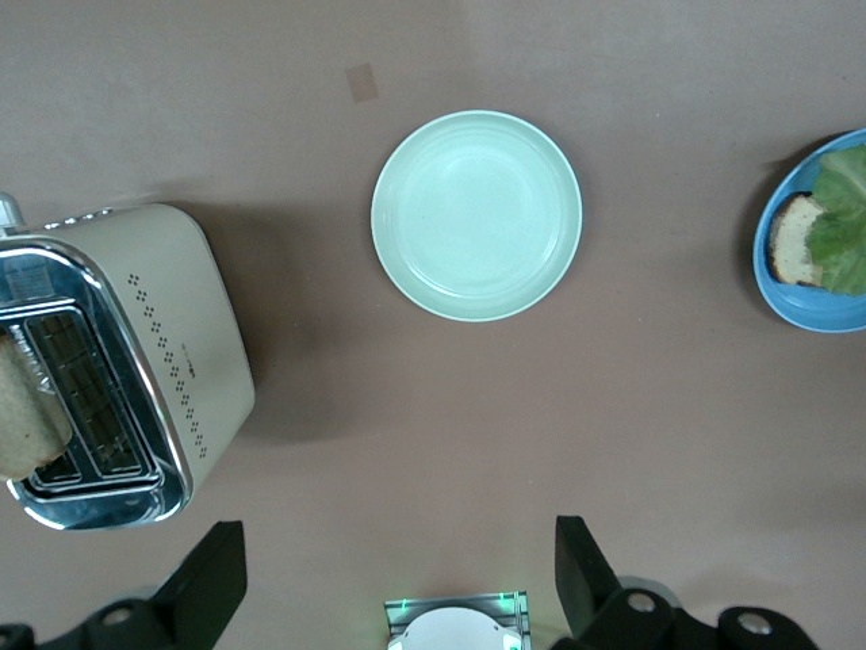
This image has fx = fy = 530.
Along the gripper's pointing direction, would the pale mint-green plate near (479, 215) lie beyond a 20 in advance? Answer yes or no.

No.

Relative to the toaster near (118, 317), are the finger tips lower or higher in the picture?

Lower.

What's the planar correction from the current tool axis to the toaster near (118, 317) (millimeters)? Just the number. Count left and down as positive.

+219, -53

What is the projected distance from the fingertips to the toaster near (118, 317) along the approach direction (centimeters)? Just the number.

21.5

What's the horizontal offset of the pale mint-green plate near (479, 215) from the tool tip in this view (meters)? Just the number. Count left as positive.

-0.051

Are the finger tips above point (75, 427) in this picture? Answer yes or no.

No.

